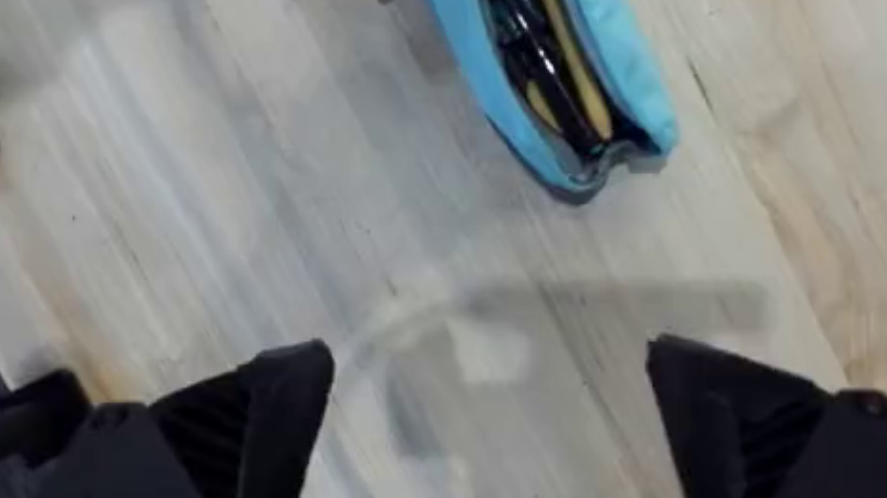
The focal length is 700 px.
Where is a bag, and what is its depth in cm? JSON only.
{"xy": [546, 42], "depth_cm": 35.5}
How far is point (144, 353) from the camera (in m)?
0.420
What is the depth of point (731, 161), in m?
0.397
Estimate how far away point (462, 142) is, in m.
0.402
